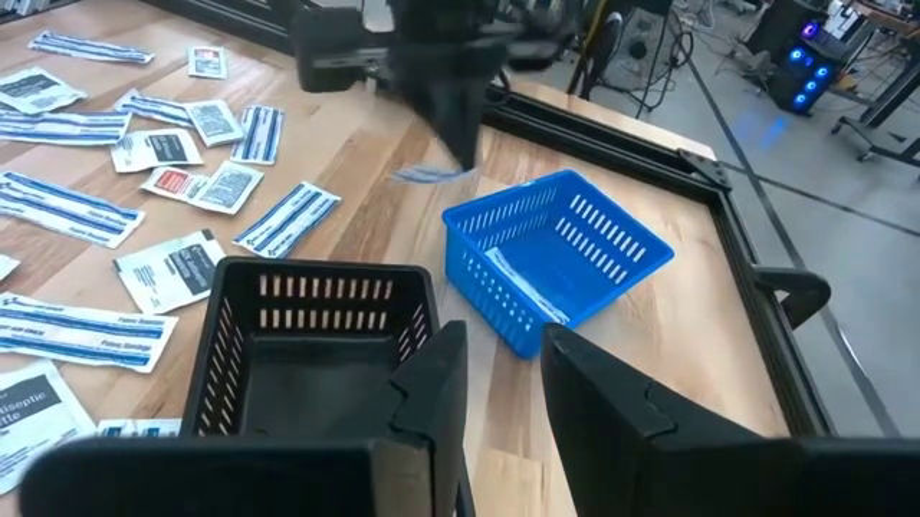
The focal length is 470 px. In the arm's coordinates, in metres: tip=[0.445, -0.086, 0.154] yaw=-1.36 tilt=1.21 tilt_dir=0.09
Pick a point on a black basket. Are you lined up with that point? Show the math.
Black basket: pixel (311, 352)
Spot straight below the gripper: below the image
Error right in the image ≈ -0.054 m
Error up in the image ≈ 0.100 m
Image right, in the arm's axes = (cos(yaw), sin(yaw)) = (cos(-1.36), sin(-1.36)) = (0.209, -0.978)
Image up, in the arm's axes = (-sin(yaw), cos(yaw)) = (0.978, 0.209)
Move = error right × image right + error up × image up = -0.054 × (0.209, -0.978) + 0.100 × (0.978, 0.209) = (0.087, 0.074) m
Target = tip + move = (0.445, -0.086) + (0.087, 0.074) = (0.532, -0.012) m
Distance to move = √(0.087² + 0.074²) = 0.114 m
Lined up (within 0.02 m)? 0.114 ≥ 0.02, so no
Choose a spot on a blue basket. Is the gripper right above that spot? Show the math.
Blue basket: pixel (559, 259)
Spot straight below the gripper: below the image
Error right in the image ≈ 0.124 m
Error up in the image ≈ 0.227 m
Image right, in the arm's axes = (cos(yaw), sin(yaw)) = (cos(-1.36), sin(-1.36)) = (0.209, -0.978)
Image up, in the arm's axes = (-sin(yaw), cos(yaw)) = (0.978, 0.209)
Move = error right × image right + error up × image up = 0.124 × (0.209, -0.978) + 0.227 × (0.978, 0.209) = (0.248, -0.074) m
Target = tip + move = (0.445, -0.086) + (0.248, -0.074) = (0.693, -0.160) m
Distance to move = √(0.248² + (-0.074)²) = 0.259 m
Lined up (within 0.02 m)? 0.259 ≥ 0.02, so no
